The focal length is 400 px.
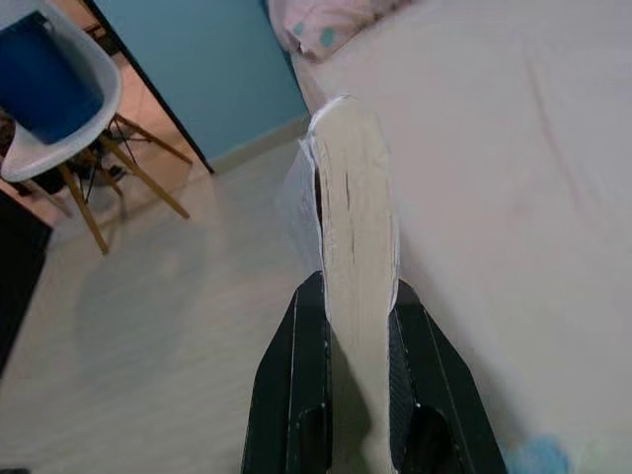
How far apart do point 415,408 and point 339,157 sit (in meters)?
0.05

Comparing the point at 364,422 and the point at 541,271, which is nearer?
the point at 364,422

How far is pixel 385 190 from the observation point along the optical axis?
86mm

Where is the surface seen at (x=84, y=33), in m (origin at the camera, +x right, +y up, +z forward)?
(-0.756, 0.650, 1.306)

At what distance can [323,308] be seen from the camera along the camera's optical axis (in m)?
0.08

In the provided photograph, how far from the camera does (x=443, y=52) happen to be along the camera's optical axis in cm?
77.3

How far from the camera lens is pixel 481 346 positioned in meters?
0.45

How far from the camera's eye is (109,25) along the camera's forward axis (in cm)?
116.4

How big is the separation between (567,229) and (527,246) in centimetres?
5.0

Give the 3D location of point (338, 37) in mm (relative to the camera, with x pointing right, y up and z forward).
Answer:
(51, 450, 923)

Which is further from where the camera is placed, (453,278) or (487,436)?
(453,278)

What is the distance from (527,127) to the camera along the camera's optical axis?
1.941ft

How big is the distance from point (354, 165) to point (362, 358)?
4.0cm

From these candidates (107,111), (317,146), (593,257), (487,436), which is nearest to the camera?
(487,436)

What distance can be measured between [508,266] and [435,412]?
1.511ft

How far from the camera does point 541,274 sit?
1.496ft

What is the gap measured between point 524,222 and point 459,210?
8.2 cm

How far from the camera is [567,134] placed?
561 mm

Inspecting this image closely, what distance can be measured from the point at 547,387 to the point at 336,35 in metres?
0.82

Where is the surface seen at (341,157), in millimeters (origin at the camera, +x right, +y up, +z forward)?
(5, 16, 88)

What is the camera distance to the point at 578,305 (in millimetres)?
422

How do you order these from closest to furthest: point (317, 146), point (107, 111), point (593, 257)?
point (317, 146)
point (593, 257)
point (107, 111)

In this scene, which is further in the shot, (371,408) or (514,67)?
(514,67)
